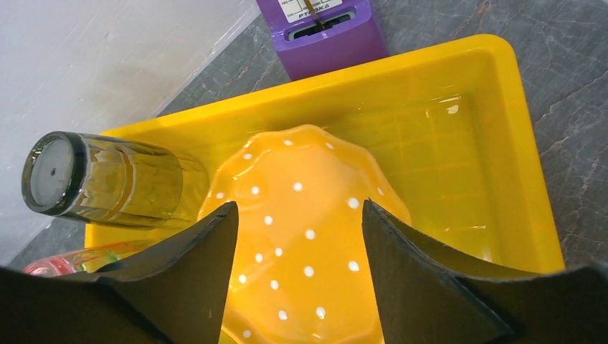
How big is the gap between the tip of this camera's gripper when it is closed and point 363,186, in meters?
0.106

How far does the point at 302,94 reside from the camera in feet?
0.787

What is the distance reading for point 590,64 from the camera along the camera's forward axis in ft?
0.740

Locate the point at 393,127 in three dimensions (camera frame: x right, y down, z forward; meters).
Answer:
(0.079, -0.038, 0.266)

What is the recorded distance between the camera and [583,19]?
0.232 metres

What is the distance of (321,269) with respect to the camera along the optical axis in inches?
9.74

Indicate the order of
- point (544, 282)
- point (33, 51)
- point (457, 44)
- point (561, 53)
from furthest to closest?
point (33, 51) → point (561, 53) → point (457, 44) → point (544, 282)

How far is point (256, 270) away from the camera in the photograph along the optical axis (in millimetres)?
275

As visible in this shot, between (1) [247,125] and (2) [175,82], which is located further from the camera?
(2) [175,82]

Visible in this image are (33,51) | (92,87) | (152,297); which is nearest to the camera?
(152,297)

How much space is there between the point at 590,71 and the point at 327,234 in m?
0.229

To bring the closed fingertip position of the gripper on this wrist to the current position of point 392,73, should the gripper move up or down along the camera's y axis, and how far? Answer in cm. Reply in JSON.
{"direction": "up", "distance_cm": 8.8}

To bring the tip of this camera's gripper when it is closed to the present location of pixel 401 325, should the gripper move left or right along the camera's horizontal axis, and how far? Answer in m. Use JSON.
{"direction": "right", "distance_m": 0.031}

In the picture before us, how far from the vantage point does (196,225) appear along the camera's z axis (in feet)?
0.367

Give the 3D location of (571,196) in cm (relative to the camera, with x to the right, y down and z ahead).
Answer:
(19.0, 1.7, 21.7)

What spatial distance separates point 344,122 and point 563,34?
17.9 cm

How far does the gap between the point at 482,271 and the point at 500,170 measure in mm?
175

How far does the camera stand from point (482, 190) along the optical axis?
236 mm

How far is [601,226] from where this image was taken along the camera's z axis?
20.9 centimetres

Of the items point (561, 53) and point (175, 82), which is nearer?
point (561, 53)

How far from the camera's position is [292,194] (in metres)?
0.268

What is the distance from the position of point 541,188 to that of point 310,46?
18.2 centimetres

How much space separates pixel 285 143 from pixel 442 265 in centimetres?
21.1

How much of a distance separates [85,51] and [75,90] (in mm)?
45

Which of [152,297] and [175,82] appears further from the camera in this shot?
[175,82]

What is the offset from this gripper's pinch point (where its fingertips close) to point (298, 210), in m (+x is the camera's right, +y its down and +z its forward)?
(-0.002, 0.015, 0.114)

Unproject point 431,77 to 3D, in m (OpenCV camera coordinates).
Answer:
(0.094, -0.069, 0.225)
